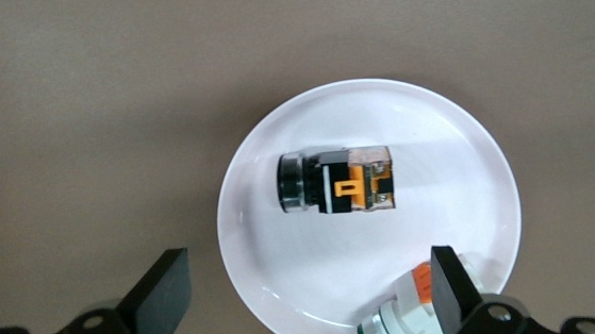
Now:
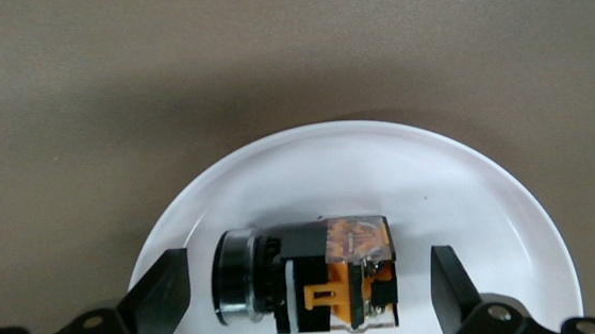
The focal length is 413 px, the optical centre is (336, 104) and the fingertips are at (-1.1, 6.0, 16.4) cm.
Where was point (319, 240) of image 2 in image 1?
[344, 156]
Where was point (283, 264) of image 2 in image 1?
[322, 167]
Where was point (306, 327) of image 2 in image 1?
[336, 209]
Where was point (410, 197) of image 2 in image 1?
[403, 132]
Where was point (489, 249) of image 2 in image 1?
[457, 169]
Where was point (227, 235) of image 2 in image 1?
[283, 157]
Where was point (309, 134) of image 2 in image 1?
[334, 89]
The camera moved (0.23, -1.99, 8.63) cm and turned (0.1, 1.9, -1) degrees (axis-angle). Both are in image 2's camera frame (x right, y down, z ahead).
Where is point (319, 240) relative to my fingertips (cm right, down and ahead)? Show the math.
In image 1: (344, 156)
Lens distortion: small
Without the rotation = (344, 156) rotated by (-0.1, -1.9, 1) degrees = (329, 157)
Shift in y = 157 - 240 = -83 px
Pixels from centre = 157 - 104 = 53 px
Depth = (focal length * move down - pixels from centre * move ahead) / shift = (413 * (-1.99) - 53 * 8.63) / (-83) = (-821.87 - 457.39) / (-83) = -1279.26 / (-83) = 15.4 cm
Right of the camera = (x - centre x) * depth / focal length = (319 - 336) * 15.4 / 413 = -0.6 cm
Down from the camera = (y - centre y) * depth / focal length = (240 - 104) * 15.4 / 413 = 5.1 cm
From the fingertips = (right, down, depth) - fingertips = (-0.6, 5.1, 15.4) - (-1.1, 6.0, 16.4) = (0.5, -0.9, -1.0) cm
Would the fingertips close on that exact spot? yes
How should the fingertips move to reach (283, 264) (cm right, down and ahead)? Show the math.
In image 1: (322, 167)
Lens distortion: small
Without the rotation = (322, 167) rotated by (-0.1, -1.9, 1) degrees = (307, 167)
Shift in y = 167 - 264 = -97 px
Pixels from centre = 167 - 104 = 63 px
Depth = (focal length * move down - pixels from centre * move ahead) / shift = (413 * (-1.99) - 63 * 8.63) / (-97) = (-821.87 - 543.69) / (-97) = -1365.56 / (-97) = 14.1 cm
Right of the camera = (x - centre x) * depth / focal length = (283 - 336) * 14.1 / 413 = -1.8 cm
Down from the camera = (y - centre y) * depth / focal length = (264 - 104) * 14.1 / 413 = 5.5 cm
From the fingertips = (right, down, depth) - fingertips = (-1.8, 5.5, 14.1) - (-1.1, 6.0, 16.4) = (-0.7, -0.5, -2.3) cm
Would the fingertips close on that exact spot? yes
